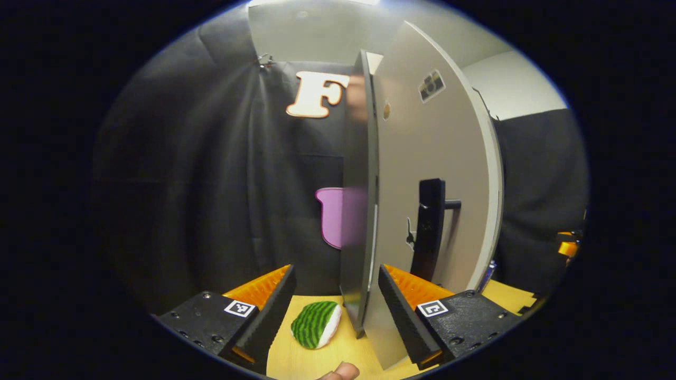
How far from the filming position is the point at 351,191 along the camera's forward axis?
1.608 feet

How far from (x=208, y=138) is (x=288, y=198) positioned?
1.251ft

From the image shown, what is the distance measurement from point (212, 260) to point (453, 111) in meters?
0.627

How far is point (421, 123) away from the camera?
0.595 feet

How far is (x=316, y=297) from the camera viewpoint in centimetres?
61.2

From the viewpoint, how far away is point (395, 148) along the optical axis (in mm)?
263

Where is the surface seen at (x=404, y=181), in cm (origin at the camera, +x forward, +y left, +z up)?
(23.7, -9.9, 2.0)

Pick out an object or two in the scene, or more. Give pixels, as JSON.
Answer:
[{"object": "green striped watermelon toy", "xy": [316, 324]}, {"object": "yellow table", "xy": [295, 364]}]

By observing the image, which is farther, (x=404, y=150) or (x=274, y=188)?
(x=274, y=188)

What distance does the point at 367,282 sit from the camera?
332 mm

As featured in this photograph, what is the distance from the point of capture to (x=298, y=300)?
1.881 ft

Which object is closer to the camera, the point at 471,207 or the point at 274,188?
the point at 471,207

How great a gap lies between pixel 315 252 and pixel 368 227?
1.308ft

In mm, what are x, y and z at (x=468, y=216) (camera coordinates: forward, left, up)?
(112, -112, -22)

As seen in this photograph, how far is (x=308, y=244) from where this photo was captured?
25.31 inches

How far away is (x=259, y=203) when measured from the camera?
1.875ft

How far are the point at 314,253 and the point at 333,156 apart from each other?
1.473ft

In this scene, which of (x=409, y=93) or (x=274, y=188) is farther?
(x=274, y=188)
